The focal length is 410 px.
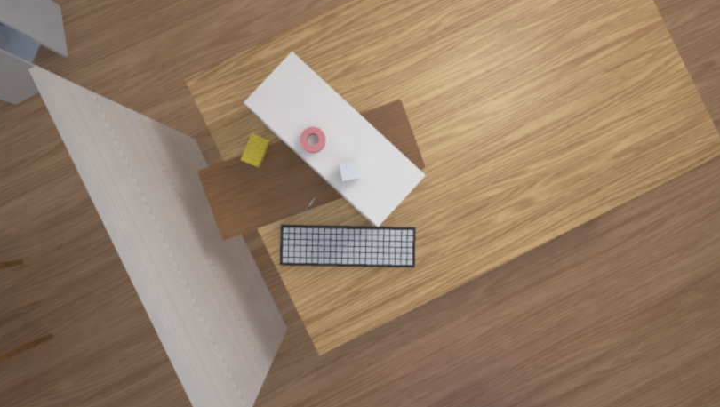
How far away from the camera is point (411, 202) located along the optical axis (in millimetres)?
1346

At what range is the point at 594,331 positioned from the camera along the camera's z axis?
2054 millimetres

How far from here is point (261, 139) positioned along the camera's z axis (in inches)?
50.73

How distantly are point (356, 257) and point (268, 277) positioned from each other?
2.668ft

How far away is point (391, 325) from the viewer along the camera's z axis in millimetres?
2008

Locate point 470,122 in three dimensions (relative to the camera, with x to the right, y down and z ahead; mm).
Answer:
(364, -267, 1357)

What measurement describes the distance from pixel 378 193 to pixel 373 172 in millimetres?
56

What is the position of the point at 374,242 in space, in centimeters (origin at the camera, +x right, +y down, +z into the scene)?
(4.7, 12.4, 132.2)

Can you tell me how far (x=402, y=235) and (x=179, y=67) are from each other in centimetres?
142.0

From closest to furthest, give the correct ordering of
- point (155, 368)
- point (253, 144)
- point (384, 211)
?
point (384, 211)
point (253, 144)
point (155, 368)

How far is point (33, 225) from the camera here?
1.94 meters

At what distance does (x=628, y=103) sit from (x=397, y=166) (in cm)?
86.8

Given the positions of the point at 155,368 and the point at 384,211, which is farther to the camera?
the point at 155,368

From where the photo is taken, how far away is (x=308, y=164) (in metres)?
1.32

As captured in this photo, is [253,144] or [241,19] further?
[241,19]

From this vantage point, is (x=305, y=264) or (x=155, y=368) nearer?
(x=305, y=264)

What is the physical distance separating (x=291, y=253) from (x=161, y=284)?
40.0 cm

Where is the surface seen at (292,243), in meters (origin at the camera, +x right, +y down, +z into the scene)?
(-0.217, 0.129, 1.310)

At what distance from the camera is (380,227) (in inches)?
52.23

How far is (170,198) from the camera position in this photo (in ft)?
4.39

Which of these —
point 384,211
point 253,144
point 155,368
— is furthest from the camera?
point 155,368

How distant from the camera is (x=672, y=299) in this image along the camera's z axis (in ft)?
6.80

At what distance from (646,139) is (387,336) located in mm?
1344
